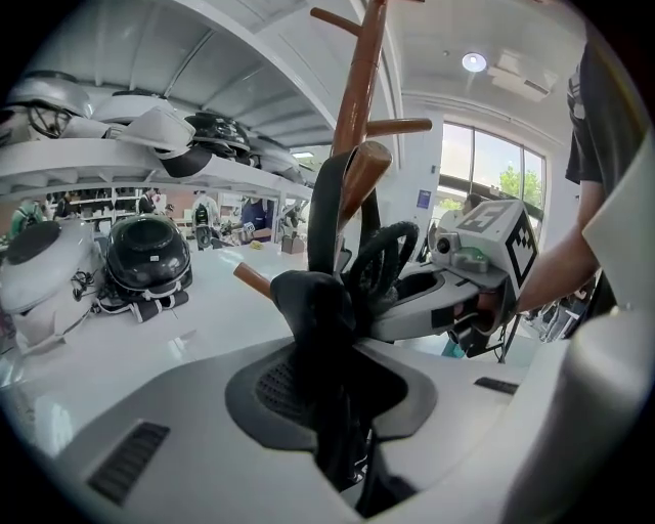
The estimated depth of the surface at column 292, row 245 from the camera is 1144 mm.
From where the picture was taken, the surface at column 210, row 326 is about 355 mm away.
Relative to the camera, the surface at column 413, row 324 sits at a depth of 100 mm.
